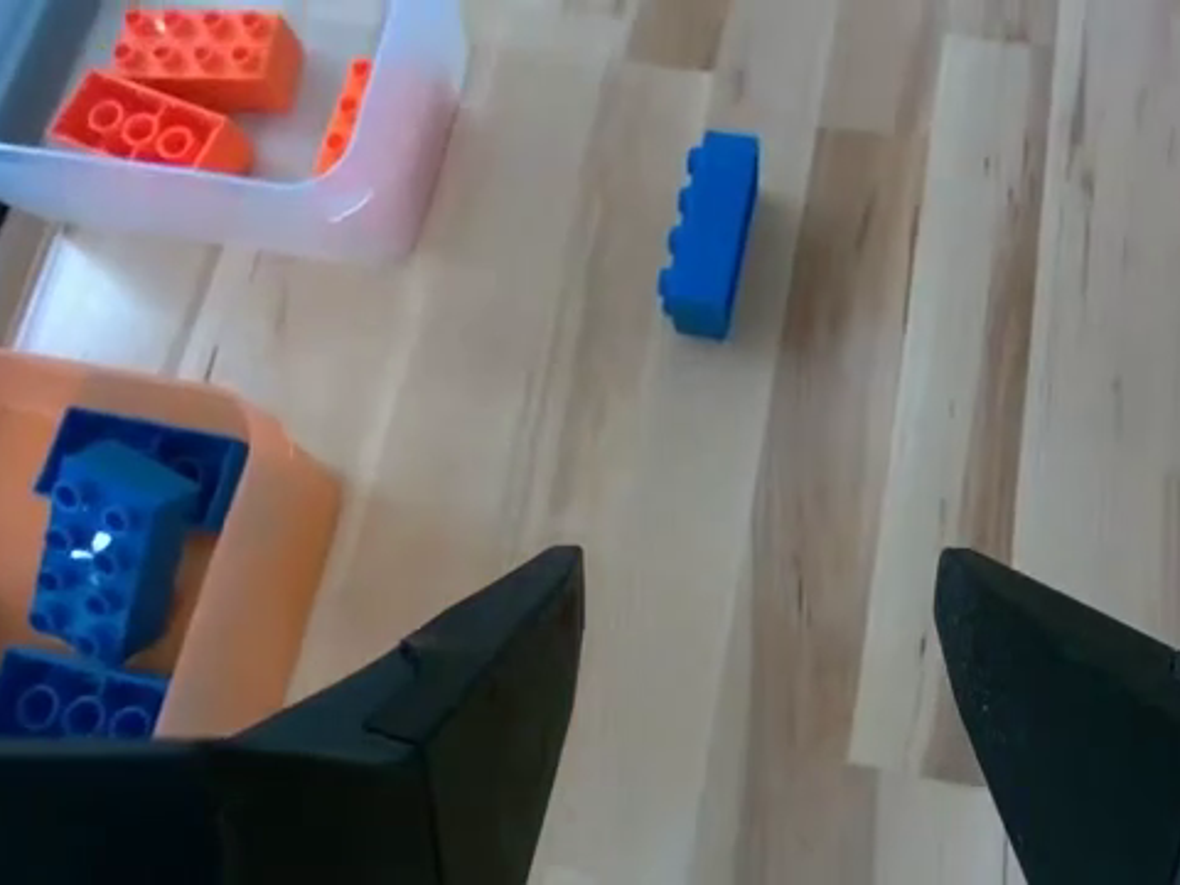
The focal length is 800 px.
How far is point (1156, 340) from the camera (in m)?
0.285
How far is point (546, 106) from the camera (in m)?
0.321
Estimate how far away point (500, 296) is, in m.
0.304
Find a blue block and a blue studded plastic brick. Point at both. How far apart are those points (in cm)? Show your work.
Blue block: at (699, 281), depth: about 26.6 cm
Blue studded plastic brick: at (119, 495), depth: about 23.8 cm
Difference across the image: about 18.8 cm
Depth difference = 26.6 - 23.8 = 2.8 cm
Distance = sqrt(difference across the image^2 + depth difference^2) = sqrt(18.8^2 + 2.8^2) = 19.0 cm
